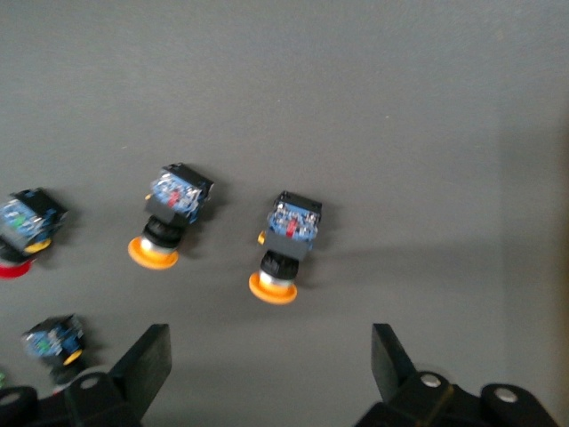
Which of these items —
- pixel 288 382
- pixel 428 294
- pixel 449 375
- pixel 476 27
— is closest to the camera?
pixel 476 27

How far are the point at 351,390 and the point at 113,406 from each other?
0.919 ft

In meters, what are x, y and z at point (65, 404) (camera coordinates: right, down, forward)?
(-0.065, 0.055, 0.100)

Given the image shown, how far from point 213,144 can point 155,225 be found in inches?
3.01

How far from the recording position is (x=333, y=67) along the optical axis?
0.777 feet

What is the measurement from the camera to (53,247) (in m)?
0.32

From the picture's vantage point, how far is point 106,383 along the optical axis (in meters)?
0.10

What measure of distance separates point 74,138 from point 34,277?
152 mm

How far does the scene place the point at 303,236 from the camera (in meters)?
0.25

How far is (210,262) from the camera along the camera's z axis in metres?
0.30

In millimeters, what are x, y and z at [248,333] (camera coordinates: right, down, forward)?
(-36, 109, 317)

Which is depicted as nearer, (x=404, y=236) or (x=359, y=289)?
(x=404, y=236)

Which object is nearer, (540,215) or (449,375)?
(540,215)

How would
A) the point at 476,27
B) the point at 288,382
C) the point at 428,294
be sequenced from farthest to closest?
1. the point at 288,382
2. the point at 428,294
3. the point at 476,27

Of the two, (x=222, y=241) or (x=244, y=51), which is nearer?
(x=244, y=51)

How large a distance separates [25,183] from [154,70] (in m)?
0.16

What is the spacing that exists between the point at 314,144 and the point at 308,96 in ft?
0.11

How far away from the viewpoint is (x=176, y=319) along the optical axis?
12.80 inches

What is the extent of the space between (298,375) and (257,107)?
244mm

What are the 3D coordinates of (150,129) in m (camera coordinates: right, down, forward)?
(-0.107, -0.067, 0.270)

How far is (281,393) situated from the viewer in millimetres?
334

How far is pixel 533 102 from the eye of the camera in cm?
22.5

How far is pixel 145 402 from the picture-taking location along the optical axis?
12.6cm
